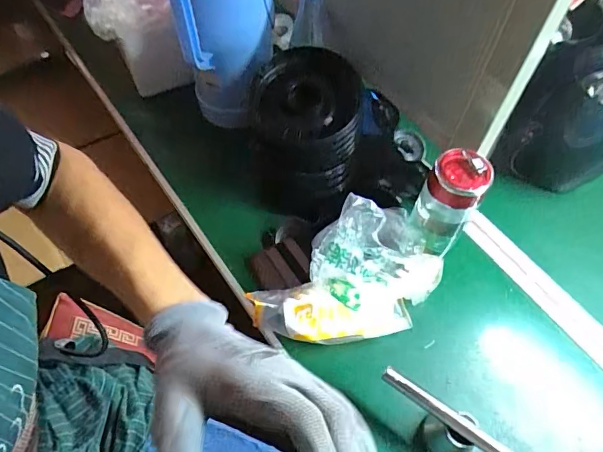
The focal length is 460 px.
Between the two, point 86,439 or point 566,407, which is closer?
point 86,439

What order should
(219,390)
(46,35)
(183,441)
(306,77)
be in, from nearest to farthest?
(183,441) < (219,390) < (306,77) < (46,35)

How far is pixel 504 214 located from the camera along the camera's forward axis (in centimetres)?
82.3

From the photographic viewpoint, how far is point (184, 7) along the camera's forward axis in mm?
565

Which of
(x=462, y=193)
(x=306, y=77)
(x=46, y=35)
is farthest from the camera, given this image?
(x=46, y=35)

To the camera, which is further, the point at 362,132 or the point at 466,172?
the point at 362,132

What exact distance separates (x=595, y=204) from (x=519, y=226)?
0.115 m

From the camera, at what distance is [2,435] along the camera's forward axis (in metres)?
0.273

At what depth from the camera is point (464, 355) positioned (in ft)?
1.949

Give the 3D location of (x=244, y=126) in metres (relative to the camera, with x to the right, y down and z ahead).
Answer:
(-0.093, -0.159, 0.768)

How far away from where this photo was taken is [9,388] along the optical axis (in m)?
0.286

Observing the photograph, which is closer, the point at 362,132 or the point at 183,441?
the point at 183,441

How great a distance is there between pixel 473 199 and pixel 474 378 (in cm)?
22.9

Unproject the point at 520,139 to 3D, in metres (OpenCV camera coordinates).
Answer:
(0.325, -0.125, 0.712)

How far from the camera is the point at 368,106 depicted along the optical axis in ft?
2.490

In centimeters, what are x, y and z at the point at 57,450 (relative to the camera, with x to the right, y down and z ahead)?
(-22.1, 20.5, 39.9)

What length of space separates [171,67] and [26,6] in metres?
0.486

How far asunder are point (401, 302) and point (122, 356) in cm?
35.1

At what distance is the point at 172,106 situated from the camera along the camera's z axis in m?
0.820

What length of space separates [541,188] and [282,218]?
428 mm

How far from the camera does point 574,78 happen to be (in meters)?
0.690

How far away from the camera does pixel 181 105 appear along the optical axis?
2.663 ft

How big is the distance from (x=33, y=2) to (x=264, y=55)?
0.637 metres
